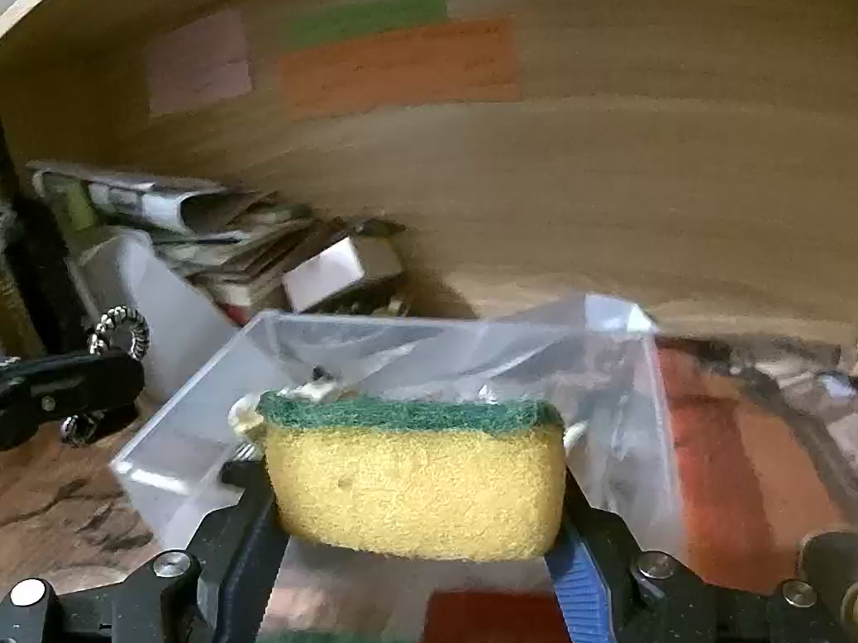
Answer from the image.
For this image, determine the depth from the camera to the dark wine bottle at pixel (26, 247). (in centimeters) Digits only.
31.2
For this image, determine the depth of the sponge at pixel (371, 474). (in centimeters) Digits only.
8.7
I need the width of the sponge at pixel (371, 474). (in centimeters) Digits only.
2.7
